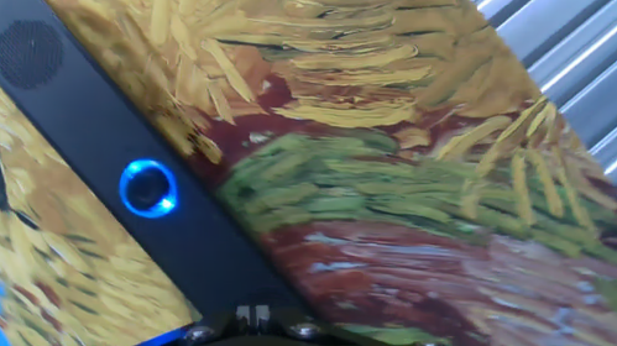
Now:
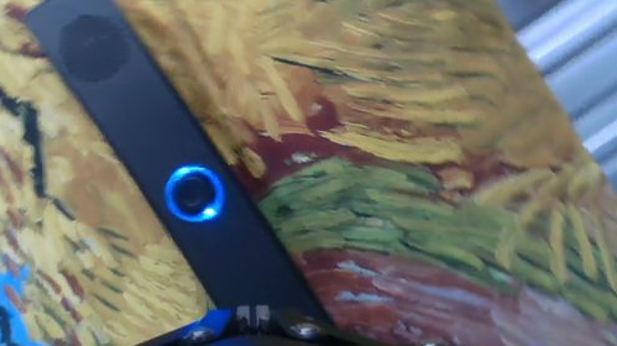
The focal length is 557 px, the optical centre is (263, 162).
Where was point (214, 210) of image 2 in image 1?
[171, 203]
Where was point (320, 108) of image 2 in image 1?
[270, 85]
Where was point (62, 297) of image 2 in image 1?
[40, 308]
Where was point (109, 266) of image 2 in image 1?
[81, 271]
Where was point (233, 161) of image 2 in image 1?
[188, 150]
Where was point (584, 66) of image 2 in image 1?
[529, 7]
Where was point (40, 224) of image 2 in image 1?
[7, 238]
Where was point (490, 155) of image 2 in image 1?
[444, 110]
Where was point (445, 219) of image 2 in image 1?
[408, 179]
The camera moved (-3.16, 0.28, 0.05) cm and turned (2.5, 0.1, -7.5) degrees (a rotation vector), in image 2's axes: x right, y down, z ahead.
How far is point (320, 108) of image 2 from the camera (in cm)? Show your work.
In image 1: (270, 85)
Lens distortion: small
Corrected for the turn = (270, 85) rotated by (-2.5, -0.1, 7.5) degrees = (277, 111)
Disparity in x = 277 - 320 = -43 px
Pixels from centre = 277 - 263 = 14 px
Depth = (focal length * move right - pixels from centre * move ahead) / disparity = (557 * (-3.16) - 14 * 0.05) / (-43) = (-1760.12 - 0.7) / (-43) = -1760.82 / (-43) = 40.9 cm
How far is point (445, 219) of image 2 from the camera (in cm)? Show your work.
In image 1: (408, 179)
Lens distortion: small
Corrected for the turn = (408, 179) rotated by (-2.5, -0.1, 7.5) degrees = (402, 222)
Disparity in x = 402 - 445 = -43 px
Pixels from centre = 402 - 263 = 139 px
Depth = (focal length * move right - pixels from centre * move ahead) / disparity = (557 * (-3.16) - 139 * 0.05) / (-43) = (-1760.12 - 6.95) / (-43) = -1767.07 / (-43) = 41.1 cm
